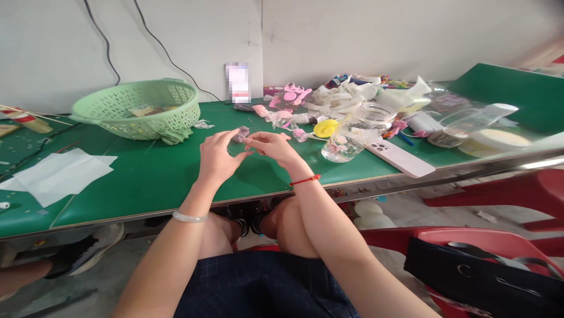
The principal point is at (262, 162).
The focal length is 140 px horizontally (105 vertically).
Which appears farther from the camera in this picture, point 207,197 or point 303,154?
point 303,154

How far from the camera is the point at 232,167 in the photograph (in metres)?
0.271

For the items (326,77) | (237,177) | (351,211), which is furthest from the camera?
(351,211)

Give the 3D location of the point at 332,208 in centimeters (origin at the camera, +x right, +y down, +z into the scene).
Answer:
(11.2, 9.8, 22.3)

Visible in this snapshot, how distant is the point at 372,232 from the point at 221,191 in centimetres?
55.3

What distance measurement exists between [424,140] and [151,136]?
797 millimetres

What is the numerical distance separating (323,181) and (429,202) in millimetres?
1356

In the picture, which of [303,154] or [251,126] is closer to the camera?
[303,154]

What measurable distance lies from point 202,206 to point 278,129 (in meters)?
0.353

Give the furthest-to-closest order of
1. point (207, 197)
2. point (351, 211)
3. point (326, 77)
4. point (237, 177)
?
point (351, 211) → point (326, 77) → point (237, 177) → point (207, 197)

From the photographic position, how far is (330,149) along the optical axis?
0.329 metres

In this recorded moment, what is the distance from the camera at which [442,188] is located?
112.8 centimetres

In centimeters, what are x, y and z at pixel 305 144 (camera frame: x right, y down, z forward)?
(12.6, -6.4, 40.7)

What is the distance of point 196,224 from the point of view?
22.6 cm

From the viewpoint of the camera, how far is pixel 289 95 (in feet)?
1.618

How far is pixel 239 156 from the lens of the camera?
28.8cm

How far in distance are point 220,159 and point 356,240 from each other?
0.879 ft

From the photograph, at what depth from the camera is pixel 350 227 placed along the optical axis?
0.216 meters

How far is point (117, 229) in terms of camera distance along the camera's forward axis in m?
0.646

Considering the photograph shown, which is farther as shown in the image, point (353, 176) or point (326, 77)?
point (326, 77)

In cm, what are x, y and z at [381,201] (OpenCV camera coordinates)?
(86.6, 38.0, 101.0)

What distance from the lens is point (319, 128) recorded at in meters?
0.385

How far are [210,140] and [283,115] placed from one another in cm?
33.3
